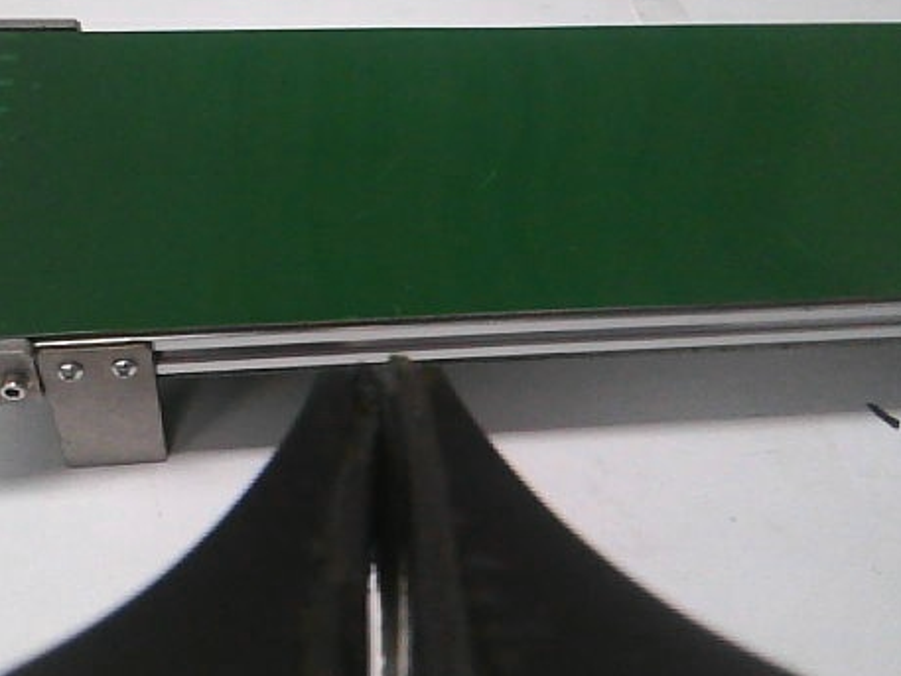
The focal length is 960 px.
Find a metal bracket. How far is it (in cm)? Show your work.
Location: (103, 397)
Endpoints: (53, 408), (161, 401)
Size in pixels = √((161 - 53)² + (408 - 401)²) = 108 px
Real size ≈ 3.3 cm
Distance from the camera = focal length · real size / size in pixels = 960 · 3.3 / 108 = 29.3 cm
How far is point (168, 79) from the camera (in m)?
0.371
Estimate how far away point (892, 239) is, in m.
0.341
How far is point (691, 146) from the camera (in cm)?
36.7
